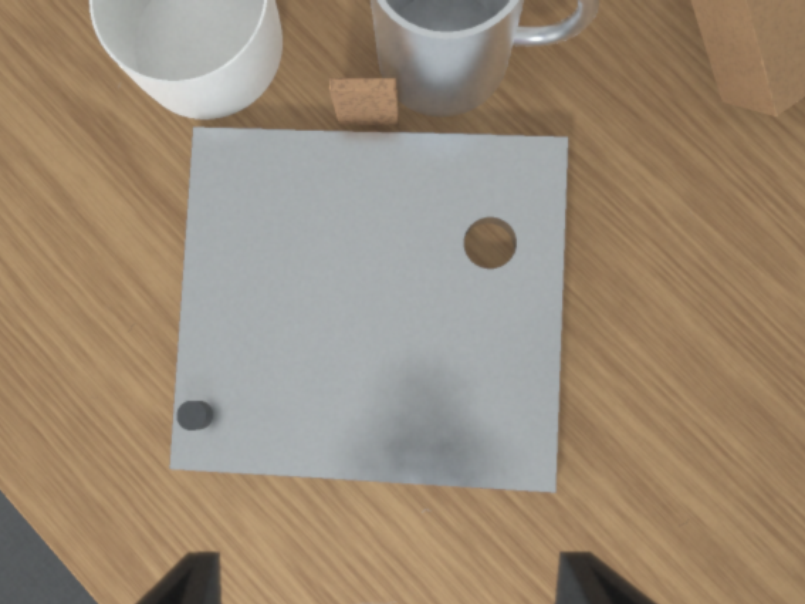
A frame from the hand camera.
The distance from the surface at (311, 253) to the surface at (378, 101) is 8.5 cm.
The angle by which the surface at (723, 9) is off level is 90 degrees.
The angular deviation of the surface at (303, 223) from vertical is 90 degrees.
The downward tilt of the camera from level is 83 degrees.
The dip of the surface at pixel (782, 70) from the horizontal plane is 38 degrees.
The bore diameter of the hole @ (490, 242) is 2.8 cm.
